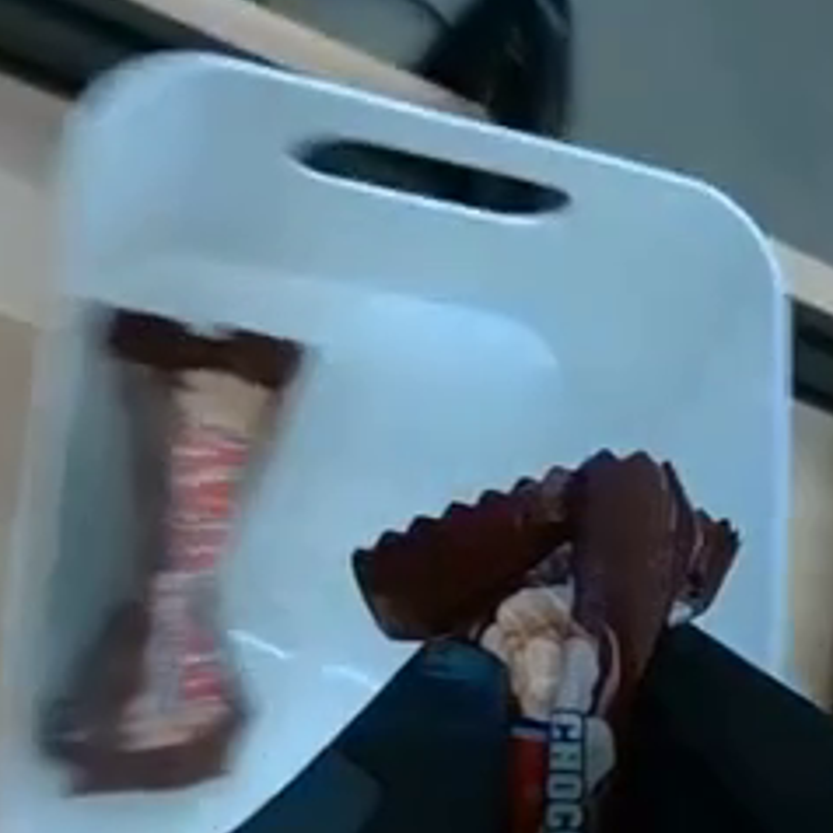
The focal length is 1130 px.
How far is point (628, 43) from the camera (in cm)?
143.1
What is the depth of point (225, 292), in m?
0.248
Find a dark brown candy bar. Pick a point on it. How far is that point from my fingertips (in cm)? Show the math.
Where the fingertips would meet: pixel (588, 669), depth: about 10.9 cm
Dark brown candy bar: pixel (148, 708), depth: about 21.1 cm
Ahead = object depth - fingertip depth = 21.1 - 10.9 = 10.2 cm
Right of the fingertips: about -7.3 cm
Down from the fingertips: about 2.5 cm
Total distance = sqrt(ahead^2 + right^2 + down^2) = sqrt(10.2^2 + (-7.3)^2 + 2.5^2) = 12.8 cm
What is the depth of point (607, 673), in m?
0.090
